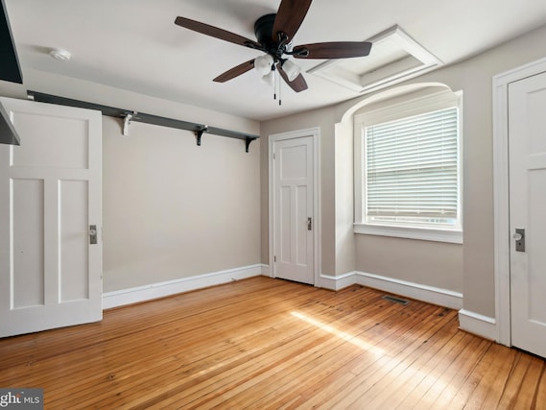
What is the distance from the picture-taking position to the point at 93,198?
296 centimetres

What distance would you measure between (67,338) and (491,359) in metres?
3.56

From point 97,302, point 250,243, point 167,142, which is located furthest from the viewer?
point 250,243

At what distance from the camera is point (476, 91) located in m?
2.47

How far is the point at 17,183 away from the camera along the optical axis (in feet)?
8.86

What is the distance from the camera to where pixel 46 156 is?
279cm

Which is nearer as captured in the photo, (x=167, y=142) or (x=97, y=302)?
(x=97, y=302)

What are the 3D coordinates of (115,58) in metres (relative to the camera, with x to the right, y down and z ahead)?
(-1.42, -1.33, 2.61)

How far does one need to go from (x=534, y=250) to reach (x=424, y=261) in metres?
1.30

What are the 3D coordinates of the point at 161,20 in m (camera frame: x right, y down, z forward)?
(-0.80, -1.33, 2.07)

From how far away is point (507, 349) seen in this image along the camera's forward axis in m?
2.22

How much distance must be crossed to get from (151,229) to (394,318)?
301 cm

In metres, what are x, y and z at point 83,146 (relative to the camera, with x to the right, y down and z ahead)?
(-1.90, -0.59, 2.93)

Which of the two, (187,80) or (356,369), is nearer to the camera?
(356,369)

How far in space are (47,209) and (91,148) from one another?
0.71 meters

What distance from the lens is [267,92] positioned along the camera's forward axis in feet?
11.1

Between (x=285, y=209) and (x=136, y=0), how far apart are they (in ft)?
10.2

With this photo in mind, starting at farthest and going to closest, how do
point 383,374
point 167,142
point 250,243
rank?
point 250,243 > point 167,142 > point 383,374

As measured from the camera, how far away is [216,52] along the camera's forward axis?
8.11 ft

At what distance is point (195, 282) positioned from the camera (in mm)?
3963

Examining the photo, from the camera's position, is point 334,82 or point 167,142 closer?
point 334,82

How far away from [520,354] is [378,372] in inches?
46.9

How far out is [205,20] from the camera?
206cm
